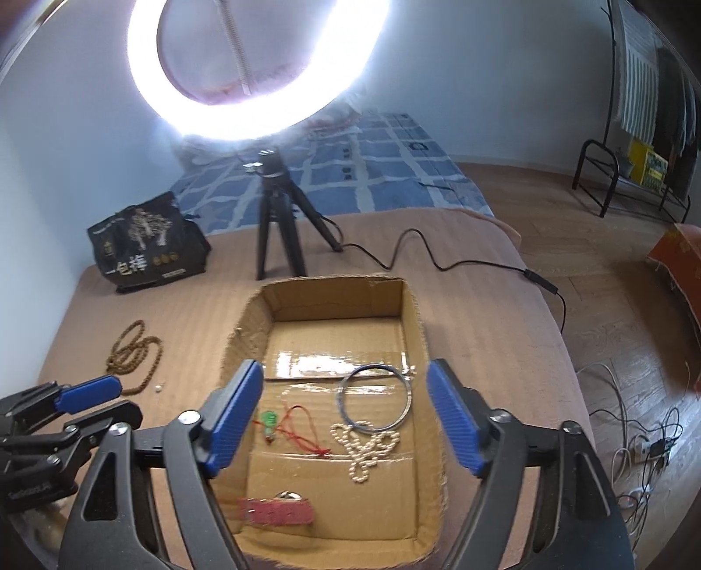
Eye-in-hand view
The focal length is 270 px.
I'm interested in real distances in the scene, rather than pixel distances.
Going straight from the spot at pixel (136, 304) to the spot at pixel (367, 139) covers 33.4 inches.
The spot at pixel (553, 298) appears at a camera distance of 26.2 inches.
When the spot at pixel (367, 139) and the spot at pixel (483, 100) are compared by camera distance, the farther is the spot at pixel (483, 100).
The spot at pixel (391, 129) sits 36.3 inches from the camera.
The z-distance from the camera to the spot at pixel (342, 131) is 35.2 inches.
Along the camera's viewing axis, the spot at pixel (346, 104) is 31.1 inches out.
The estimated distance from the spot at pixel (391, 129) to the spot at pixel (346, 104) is 8.8 inches.
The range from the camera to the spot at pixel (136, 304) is 15.1 inches.
